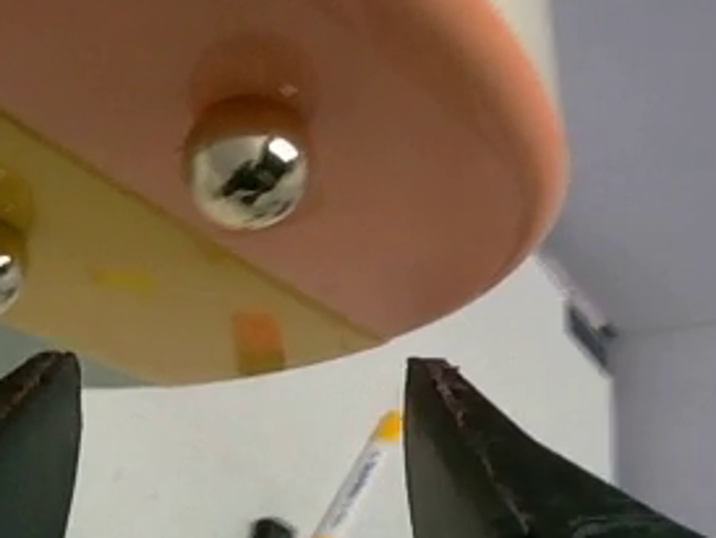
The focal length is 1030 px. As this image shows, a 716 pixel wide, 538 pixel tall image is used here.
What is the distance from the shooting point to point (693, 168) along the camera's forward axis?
32.90 inches

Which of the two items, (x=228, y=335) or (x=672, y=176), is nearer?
(x=228, y=335)

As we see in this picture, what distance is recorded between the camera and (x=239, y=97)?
17.5cm

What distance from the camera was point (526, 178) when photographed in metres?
0.202

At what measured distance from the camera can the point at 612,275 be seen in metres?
0.979

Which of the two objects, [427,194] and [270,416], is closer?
[427,194]

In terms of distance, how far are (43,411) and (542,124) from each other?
4.28 inches

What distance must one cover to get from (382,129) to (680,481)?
87.9 centimetres

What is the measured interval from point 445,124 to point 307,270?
0.061 m

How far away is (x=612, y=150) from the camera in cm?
82.4

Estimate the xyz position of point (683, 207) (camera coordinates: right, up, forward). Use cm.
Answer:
(27.0, 5.1, 87.9)

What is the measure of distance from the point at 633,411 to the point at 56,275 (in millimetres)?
887

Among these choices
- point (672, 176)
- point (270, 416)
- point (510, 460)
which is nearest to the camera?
point (510, 460)

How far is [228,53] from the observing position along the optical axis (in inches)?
6.59

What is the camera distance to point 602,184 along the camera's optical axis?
86.3 cm

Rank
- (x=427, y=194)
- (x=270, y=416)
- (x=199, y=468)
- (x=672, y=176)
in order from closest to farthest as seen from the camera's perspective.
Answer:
(x=427, y=194) < (x=199, y=468) < (x=270, y=416) < (x=672, y=176)

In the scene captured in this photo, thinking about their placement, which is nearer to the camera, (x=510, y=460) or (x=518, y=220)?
(x=510, y=460)

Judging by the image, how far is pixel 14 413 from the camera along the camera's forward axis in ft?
0.371

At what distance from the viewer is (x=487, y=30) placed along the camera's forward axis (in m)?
0.171

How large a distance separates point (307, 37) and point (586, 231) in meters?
0.785

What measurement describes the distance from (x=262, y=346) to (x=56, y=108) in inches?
4.33

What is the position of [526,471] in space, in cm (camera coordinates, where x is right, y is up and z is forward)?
(1.6, -1.9, 10.0)

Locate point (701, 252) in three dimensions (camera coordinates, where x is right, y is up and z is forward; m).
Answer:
(0.304, 0.015, 0.935)
